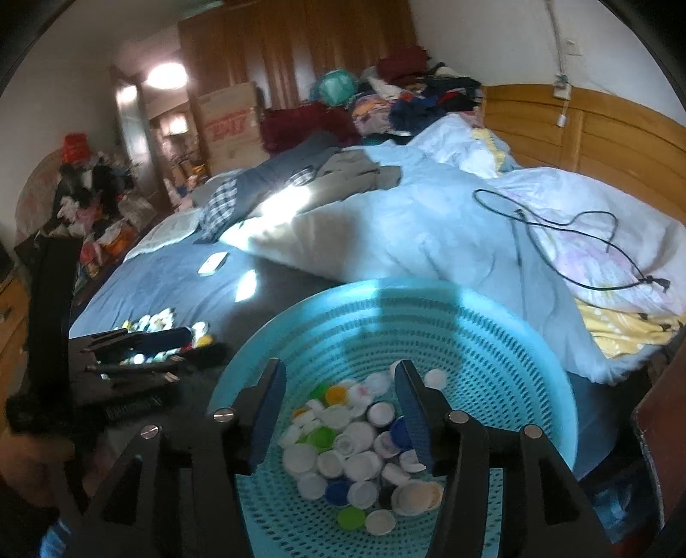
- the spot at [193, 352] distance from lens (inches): 8
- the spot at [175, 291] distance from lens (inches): 25
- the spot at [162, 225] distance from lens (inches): 44
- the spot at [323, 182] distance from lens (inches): 32
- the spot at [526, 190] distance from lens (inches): 22
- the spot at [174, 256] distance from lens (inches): 33
